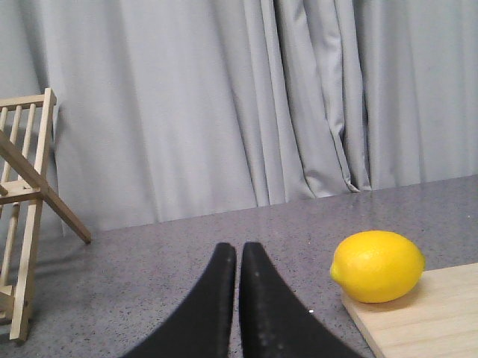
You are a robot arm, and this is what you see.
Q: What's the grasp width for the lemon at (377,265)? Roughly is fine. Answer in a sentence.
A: My estimate is 0.09 m.
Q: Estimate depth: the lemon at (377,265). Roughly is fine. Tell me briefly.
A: About 0.33 m.
